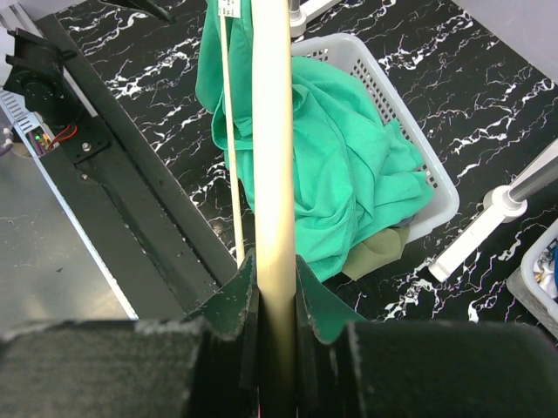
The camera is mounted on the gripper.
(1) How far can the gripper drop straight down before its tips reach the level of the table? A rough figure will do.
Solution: around 38 centimetres
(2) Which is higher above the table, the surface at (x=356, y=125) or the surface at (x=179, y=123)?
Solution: the surface at (x=356, y=125)
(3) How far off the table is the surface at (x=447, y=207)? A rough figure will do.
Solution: around 10 centimetres
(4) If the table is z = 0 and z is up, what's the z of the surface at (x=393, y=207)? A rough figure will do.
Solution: around 14 centimetres
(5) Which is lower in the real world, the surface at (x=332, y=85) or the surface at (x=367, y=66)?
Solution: the surface at (x=367, y=66)
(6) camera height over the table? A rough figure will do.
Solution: around 52 centimetres
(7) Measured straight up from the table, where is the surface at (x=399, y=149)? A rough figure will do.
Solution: around 13 centimetres
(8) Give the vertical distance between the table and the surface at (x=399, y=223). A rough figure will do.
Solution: around 12 centimetres
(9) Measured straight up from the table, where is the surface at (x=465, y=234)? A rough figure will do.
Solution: around 2 centimetres
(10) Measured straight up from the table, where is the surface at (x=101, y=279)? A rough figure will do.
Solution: around 0 centimetres
